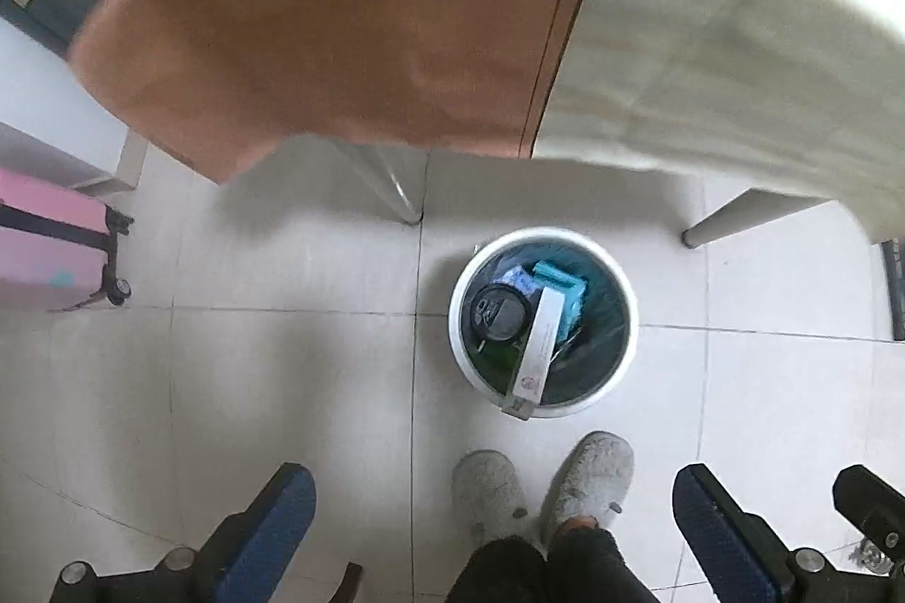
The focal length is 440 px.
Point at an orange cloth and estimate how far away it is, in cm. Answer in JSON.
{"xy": [346, 13], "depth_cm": 18.3}
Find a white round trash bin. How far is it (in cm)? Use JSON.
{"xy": [460, 312], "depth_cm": 55.4}
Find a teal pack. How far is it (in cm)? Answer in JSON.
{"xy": [563, 284], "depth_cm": 64.4}
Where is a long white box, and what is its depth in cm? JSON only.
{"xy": [540, 348], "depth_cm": 55.8}
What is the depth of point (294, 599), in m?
0.79
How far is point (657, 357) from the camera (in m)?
0.81
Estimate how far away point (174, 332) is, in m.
0.80
